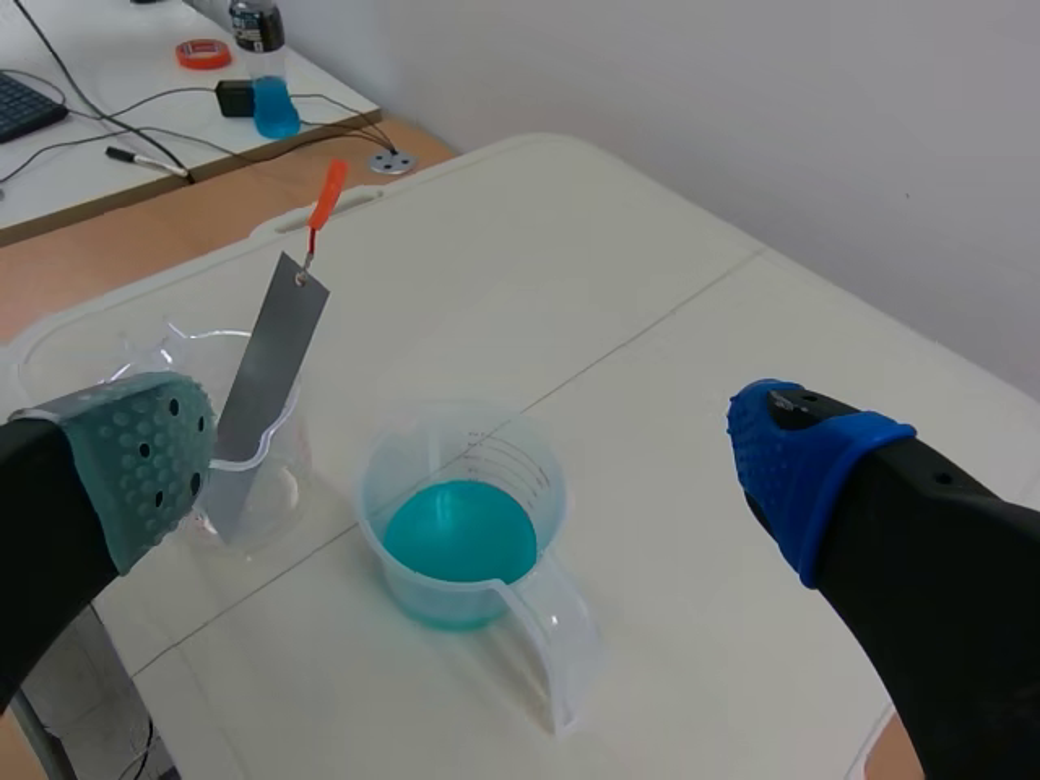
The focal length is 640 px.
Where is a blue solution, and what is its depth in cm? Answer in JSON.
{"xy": [277, 117], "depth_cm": 97.8}
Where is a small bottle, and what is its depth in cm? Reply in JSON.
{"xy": [257, 28], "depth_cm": 86.9}
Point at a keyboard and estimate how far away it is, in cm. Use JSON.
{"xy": [26, 112], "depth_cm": 94.1}
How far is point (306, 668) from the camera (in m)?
0.314
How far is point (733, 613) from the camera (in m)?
0.357
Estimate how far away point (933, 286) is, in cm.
61.3
